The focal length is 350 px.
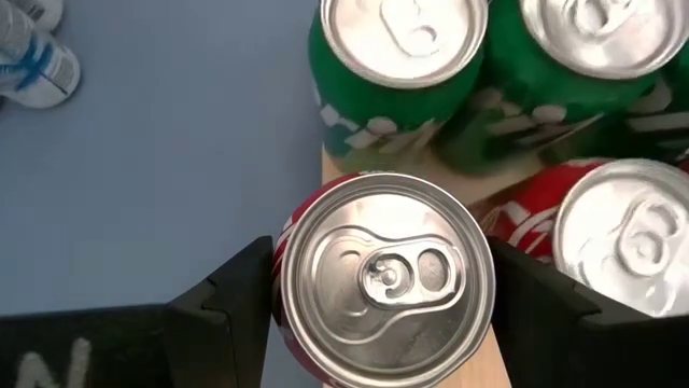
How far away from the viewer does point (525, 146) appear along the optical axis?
0.523ft

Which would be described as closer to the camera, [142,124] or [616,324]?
[616,324]

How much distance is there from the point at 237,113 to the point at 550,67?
230 millimetres

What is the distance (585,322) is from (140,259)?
0.897 feet

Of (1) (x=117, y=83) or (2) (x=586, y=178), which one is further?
(1) (x=117, y=83)

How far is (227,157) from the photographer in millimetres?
273

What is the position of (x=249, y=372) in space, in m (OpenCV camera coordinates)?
(-0.021, 0.038, 0.076)

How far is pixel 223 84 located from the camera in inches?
11.29

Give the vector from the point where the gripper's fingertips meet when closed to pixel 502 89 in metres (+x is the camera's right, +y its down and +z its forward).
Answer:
(0.047, -0.058, 0.021)

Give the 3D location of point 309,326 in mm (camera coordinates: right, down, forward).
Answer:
(-9, 30, 80)

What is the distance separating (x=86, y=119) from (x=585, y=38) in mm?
328

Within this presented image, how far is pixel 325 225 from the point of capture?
86 millimetres

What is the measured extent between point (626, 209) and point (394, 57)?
0.081 m

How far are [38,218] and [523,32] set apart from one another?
0.329m

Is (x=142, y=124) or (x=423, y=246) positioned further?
(x=142, y=124)

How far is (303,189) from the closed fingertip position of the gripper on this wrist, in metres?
0.168

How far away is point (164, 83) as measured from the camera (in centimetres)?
28.5

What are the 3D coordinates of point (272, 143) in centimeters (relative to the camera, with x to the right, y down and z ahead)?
(-5.9, -4.1, 27.7)

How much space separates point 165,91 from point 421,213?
272mm

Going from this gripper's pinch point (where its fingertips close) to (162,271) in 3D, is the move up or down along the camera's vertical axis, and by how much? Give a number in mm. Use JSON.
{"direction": "down", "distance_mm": 36}

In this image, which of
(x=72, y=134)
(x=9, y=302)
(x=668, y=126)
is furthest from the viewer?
(x=72, y=134)

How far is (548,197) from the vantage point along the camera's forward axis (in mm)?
105

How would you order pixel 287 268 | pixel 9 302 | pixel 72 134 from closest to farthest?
pixel 287 268 → pixel 9 302 → pixel 72 134

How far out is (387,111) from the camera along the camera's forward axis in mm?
116

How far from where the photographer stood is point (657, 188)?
0.101m

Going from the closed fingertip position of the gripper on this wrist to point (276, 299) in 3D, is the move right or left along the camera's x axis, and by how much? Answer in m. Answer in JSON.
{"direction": "left", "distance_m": 0.029}

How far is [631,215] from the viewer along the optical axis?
98mm
